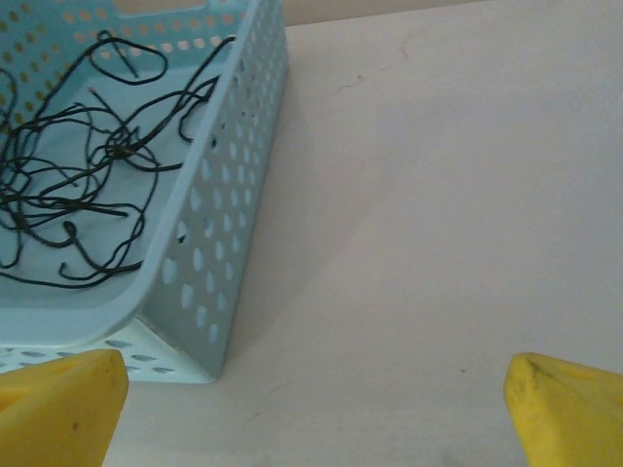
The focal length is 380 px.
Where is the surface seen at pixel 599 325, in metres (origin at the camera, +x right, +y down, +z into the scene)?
(0.118, 0.038, 0.155)

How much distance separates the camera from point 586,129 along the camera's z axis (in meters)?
0.225

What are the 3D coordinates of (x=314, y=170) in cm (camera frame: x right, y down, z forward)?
(0.3, -3.9, 23.6)

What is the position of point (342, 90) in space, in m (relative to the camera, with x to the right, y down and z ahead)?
(0.024, -0.107, 0.286)

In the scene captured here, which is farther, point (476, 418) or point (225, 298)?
point (225, 298)

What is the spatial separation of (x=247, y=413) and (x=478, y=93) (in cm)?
24.5

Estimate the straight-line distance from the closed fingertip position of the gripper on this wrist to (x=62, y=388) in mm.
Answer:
53

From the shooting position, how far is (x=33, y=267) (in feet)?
0.702

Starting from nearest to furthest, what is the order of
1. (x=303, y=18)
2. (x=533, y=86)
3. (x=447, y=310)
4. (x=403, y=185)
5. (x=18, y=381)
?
(x=18, y=381)
(x=447, y=310)
(x=403, y=185)
(x=533, y=86)
(x=303, y=18)

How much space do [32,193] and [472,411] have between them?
28.5cm

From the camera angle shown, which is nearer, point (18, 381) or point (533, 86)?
point (18, 381)

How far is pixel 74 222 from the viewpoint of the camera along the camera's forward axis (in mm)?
232

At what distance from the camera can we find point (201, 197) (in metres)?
0.143

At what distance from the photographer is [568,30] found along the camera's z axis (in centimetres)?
29.4

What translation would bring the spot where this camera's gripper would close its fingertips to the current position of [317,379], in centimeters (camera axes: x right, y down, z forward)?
(0.2, 2.7, 6.3)

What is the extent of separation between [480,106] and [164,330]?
0.237m

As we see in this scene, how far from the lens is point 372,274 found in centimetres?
18.5

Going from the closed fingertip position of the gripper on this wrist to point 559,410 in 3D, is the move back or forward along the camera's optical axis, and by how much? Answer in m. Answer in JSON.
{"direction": "back", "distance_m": 0.018}

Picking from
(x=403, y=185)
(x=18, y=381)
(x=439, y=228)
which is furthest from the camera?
(x=403, y=185)

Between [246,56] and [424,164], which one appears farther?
[424,164]

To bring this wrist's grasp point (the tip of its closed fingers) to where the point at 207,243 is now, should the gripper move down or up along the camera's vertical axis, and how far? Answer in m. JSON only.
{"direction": "up", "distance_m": 0.030}

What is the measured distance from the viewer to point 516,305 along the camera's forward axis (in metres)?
0.165

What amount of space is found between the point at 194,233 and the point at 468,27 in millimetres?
306

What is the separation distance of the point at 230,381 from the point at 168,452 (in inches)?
1.34

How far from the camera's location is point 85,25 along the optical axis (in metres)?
0.305

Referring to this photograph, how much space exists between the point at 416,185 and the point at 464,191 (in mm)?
26

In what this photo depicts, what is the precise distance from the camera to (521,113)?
0.242 meters
